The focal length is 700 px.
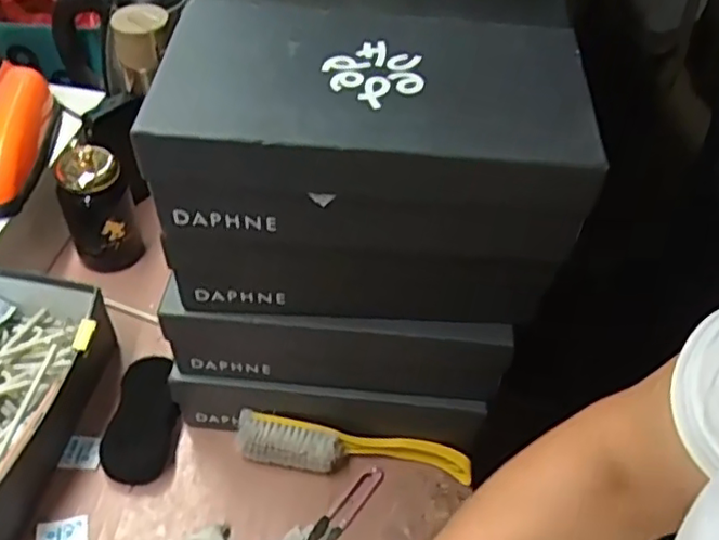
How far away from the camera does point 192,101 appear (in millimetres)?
439

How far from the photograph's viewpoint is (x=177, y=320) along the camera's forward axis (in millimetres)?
594

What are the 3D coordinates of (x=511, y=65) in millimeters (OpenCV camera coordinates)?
(122, -163, 561)

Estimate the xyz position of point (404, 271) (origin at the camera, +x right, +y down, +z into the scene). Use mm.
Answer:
(34, 1, 526)

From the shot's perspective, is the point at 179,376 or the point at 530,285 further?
the point at 179,376

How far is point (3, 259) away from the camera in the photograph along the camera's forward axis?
2.732 ft

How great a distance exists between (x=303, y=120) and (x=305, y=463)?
36.3cm

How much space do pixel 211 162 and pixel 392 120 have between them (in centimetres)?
11.9

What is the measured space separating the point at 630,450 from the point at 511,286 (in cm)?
17.8

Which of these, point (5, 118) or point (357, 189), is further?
point (5, 118)

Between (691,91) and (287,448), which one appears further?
(691,91)

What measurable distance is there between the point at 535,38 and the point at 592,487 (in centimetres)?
33.0

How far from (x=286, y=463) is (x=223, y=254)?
0.862 feet

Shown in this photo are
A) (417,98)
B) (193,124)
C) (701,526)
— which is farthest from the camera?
(417,98)

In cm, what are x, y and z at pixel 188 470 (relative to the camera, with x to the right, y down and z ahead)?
(-16.9, 19.8, 69.6)

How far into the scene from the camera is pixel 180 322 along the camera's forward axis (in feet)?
1.960

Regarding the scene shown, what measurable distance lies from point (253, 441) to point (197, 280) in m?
0.202

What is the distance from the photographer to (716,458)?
304 mm

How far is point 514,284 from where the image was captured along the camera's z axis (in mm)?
531

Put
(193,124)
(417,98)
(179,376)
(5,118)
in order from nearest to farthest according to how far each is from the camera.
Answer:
(193,124) → (417,98) → (179,376) → (5,118)

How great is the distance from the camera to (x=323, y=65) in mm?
482

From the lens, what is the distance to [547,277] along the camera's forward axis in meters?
0.525

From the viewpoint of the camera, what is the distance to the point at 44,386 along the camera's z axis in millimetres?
722
